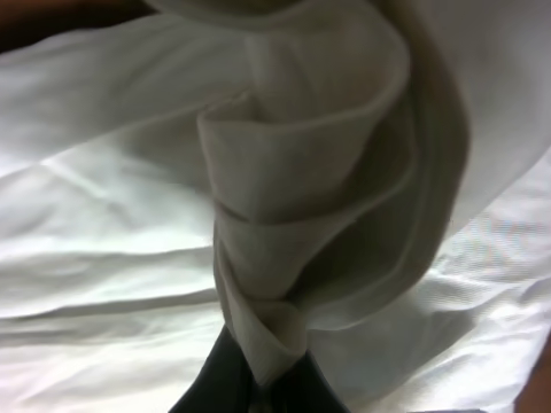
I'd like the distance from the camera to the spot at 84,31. 10.1 cm
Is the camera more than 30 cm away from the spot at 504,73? no
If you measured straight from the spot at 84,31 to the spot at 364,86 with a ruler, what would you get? 8.4 cm
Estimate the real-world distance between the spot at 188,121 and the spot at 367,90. 5.8 cm
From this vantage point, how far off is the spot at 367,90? 11.9 cm
